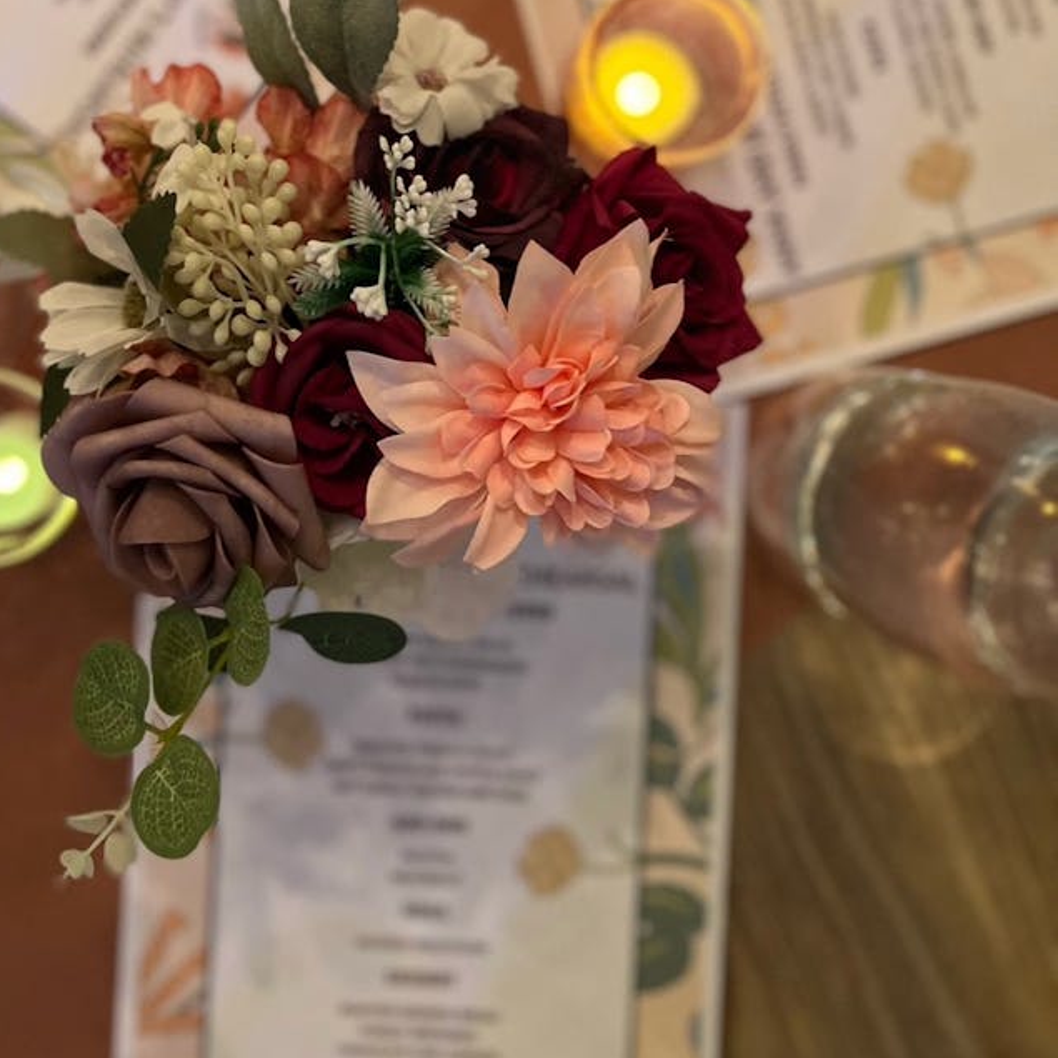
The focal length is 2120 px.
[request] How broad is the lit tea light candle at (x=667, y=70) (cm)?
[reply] roughly 6.2 centimeters
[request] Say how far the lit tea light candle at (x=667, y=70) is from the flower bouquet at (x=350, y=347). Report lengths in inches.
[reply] Roughly 10.2 inches.
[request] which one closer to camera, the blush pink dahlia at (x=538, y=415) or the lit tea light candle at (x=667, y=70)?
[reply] The blush pink dahlia is the nearer one.
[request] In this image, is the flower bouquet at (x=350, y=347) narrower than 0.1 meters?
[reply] No.
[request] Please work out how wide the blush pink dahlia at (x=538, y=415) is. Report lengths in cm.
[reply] Maybe 8.8 centimeters.
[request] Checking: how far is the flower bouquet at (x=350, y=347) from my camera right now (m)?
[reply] Looks like 0.502 meters.
